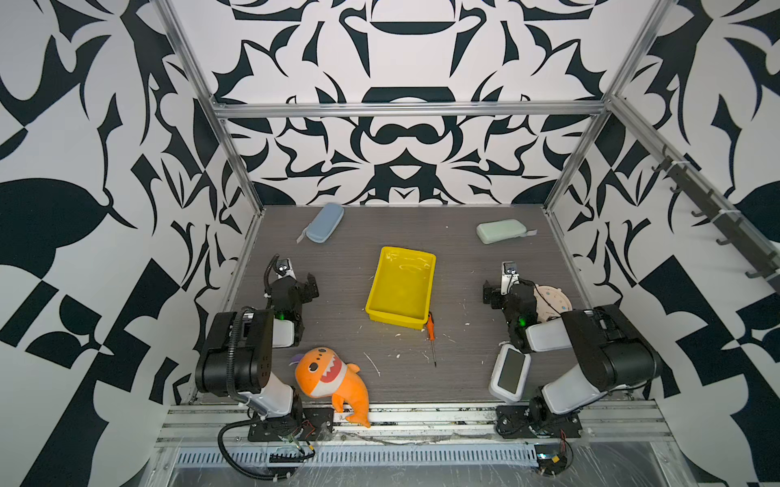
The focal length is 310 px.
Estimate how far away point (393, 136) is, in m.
1.047
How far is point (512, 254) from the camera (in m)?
1.117
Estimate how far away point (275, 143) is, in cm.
106.4
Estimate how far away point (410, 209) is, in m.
1.255
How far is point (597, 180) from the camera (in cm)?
99.4
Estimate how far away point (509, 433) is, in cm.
71.4
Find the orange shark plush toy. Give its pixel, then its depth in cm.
(320, 373), 74.6 cm
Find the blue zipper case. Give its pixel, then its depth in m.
(321, 227), 1.139 m
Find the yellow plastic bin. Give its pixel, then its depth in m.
(400, 295), 0.979 m
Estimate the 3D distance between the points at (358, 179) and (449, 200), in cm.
38.0
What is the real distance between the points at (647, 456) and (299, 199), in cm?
130.2
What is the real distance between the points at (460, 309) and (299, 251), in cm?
59.3
